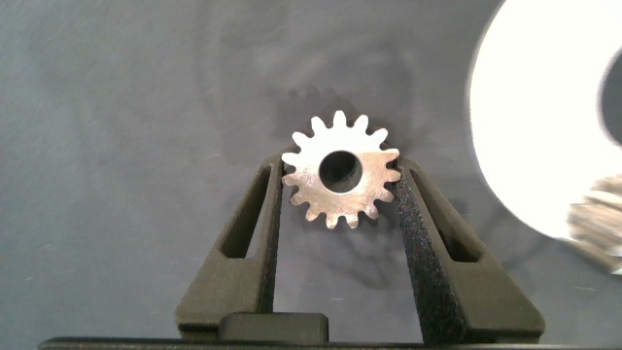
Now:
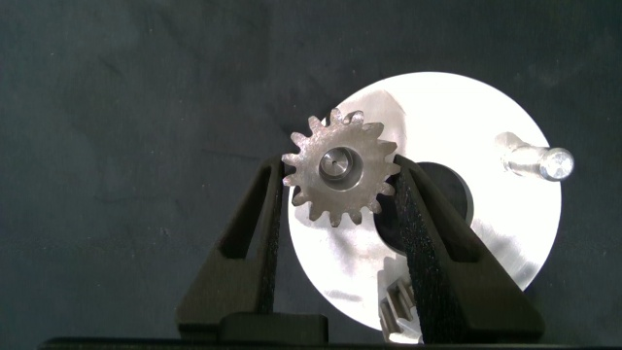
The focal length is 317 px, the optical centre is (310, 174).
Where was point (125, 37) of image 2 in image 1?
out of view
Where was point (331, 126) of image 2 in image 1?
moved
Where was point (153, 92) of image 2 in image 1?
out of view
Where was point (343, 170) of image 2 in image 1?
moved
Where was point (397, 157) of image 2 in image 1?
on the gripper
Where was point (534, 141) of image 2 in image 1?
out of view
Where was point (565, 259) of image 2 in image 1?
out of view
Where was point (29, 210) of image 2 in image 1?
[139, 48]
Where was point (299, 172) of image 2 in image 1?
moved
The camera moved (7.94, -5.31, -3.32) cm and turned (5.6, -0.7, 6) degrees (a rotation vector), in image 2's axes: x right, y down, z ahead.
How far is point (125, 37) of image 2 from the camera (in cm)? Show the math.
Match in image 1: out of view, so can't triangulate
Estimated depth ≈ 15.9 cm
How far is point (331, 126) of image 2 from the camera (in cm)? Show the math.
Match in image 1: it moved, so can't triangulate
Estimated depth ≈ 10.7 cm
